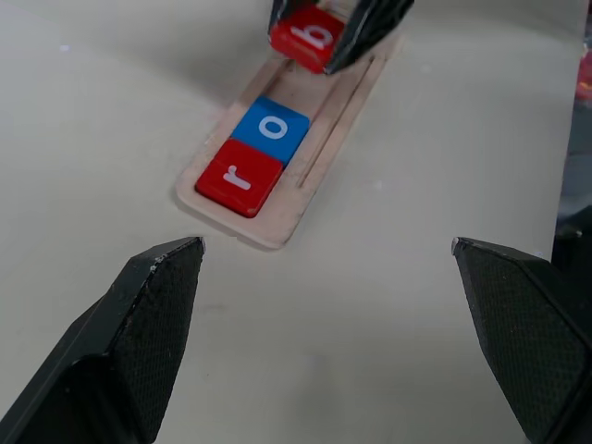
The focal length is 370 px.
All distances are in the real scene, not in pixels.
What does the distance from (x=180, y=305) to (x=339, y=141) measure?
0.455 ft

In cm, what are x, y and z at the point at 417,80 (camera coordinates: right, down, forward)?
(7.5, -8.8, 22.2)

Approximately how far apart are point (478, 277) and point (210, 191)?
12.2 cm

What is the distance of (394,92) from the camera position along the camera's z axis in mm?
216

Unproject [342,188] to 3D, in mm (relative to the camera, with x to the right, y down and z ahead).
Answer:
(24, -18, 186)

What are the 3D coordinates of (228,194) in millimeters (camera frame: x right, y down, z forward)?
(-31, -14, 173)

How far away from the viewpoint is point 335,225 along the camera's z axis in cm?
17.7

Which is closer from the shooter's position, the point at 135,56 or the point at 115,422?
the point at 115,422

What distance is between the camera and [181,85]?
200 millimetres

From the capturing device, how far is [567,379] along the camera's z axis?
0.061 meters

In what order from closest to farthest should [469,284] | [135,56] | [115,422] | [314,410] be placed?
[115,422] → [469,284] → [314,410] → [135,56]

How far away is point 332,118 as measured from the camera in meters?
0.202

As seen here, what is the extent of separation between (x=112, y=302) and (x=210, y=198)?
0.111m

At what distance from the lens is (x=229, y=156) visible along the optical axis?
180mm

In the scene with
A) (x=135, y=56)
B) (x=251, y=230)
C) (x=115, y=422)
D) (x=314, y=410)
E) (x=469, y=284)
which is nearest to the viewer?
(x=115, y=422)

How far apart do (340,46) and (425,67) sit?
0.294ft

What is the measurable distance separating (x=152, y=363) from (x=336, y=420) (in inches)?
3.77

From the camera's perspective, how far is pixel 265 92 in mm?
203

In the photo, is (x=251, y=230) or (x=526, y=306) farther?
(x=251, y=230)

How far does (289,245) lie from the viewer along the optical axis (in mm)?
170

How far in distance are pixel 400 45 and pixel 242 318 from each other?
0.640 feet

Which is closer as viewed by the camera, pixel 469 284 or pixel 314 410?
pixel 469 284

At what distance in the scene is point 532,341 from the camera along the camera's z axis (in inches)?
2.73
